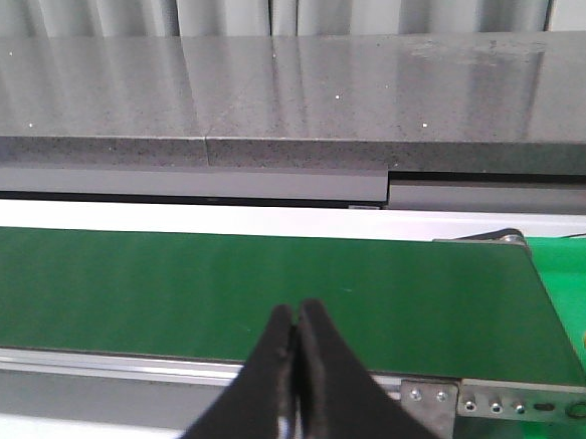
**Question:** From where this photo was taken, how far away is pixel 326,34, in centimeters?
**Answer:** From the lens, pixel 326,34 is about 100.7 centimeters away.

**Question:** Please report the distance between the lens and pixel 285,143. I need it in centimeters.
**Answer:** The depth of pixel 285,143 is 57.5 centimeters.

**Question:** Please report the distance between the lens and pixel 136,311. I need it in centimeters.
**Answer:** Along the camera's viewing axis, pixel 136,311 is 37.4 centimeters out.

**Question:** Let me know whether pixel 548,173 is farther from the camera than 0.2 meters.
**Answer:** yes

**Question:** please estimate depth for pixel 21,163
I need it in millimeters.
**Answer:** The depth of pixel 21,163 is 637 millimeters.

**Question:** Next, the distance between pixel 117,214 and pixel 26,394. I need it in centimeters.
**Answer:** The vector from pixel 117,214 to pixel 26,394 has a length of 27.1 centimeters.

